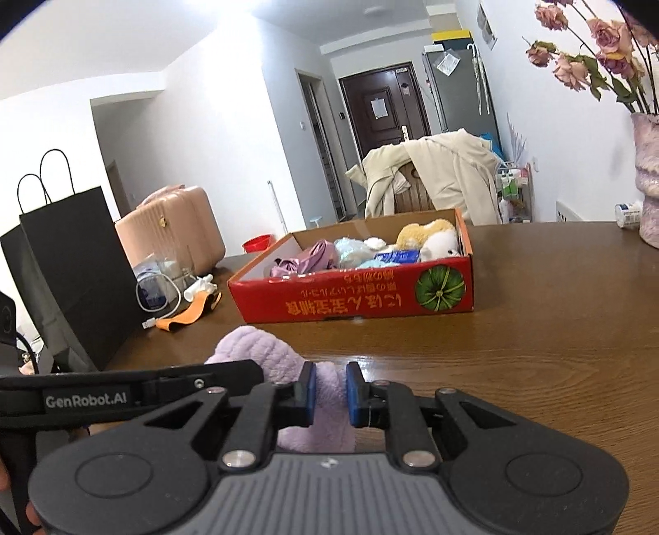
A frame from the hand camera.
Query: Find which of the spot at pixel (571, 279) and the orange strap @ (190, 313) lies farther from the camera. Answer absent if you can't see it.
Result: the orange strap @ (190, 313)
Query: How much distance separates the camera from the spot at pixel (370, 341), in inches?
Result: approximately 13.3in
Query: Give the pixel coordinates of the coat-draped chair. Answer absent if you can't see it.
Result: (433, 177)
